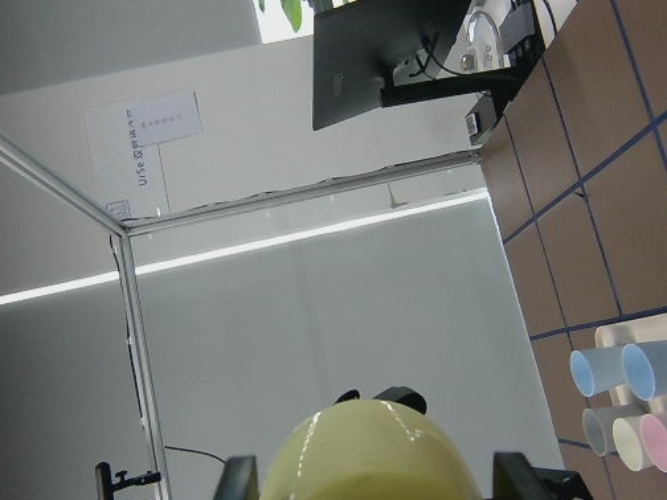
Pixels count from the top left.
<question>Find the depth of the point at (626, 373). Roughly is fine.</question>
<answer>3 ft</answer>
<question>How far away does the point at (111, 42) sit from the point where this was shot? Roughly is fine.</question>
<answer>10 ft</answer>
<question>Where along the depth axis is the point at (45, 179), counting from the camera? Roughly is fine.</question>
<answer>4 ft</answer>
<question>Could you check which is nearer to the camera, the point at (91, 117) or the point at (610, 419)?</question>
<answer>the point at (610, 419)</answer>
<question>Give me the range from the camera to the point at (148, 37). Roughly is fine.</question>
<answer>10 ft</answer>
